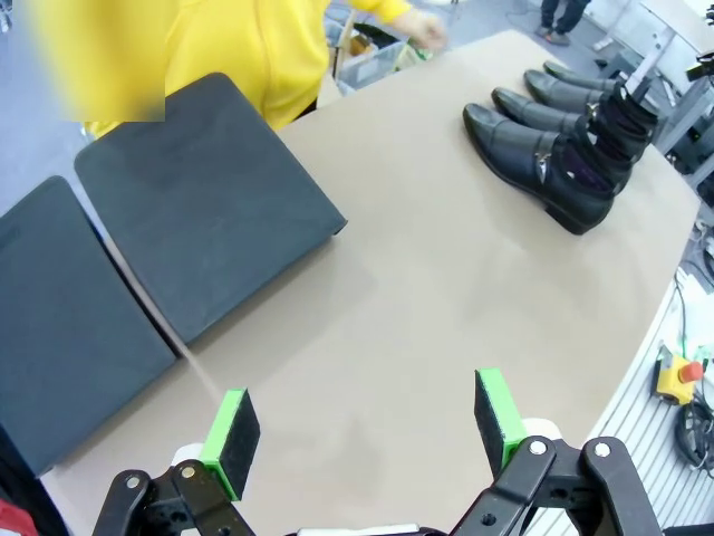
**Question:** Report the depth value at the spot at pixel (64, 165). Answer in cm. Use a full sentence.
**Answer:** In this image, the depth of the spot at pixel (64, 165) is roughly 142.9 centimetres.

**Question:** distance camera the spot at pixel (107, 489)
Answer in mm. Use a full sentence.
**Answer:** The spot at pixel (107, 489) appears at a camera distance of 341 millimetres.

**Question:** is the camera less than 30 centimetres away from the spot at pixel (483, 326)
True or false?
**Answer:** False

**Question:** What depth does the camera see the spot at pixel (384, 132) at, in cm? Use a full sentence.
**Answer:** The camera sees the spot at pixel (384, 132) at a depth of 58.7 centimetres.

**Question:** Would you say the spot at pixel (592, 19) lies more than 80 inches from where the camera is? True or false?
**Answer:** True

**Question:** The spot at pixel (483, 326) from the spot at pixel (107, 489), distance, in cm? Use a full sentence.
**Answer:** The actual distance between the spot at pixel (483, 326) and the spot at pixel (107, 489) is close to 48.4 centimetres.

